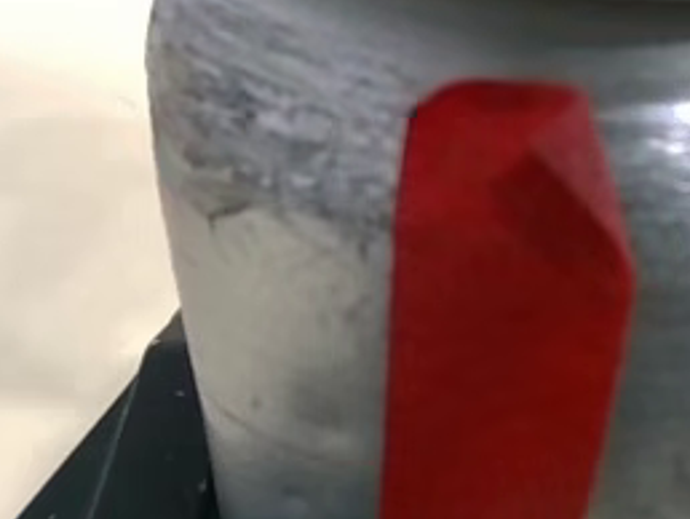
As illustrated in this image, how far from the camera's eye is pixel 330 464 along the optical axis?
2.20 inches

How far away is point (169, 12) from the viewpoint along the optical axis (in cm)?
6.1

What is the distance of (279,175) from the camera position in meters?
0.056

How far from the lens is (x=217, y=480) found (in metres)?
0.064

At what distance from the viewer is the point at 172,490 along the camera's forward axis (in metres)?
0.065

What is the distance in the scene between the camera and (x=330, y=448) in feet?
0.183

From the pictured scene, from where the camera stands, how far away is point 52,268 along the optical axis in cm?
36.0
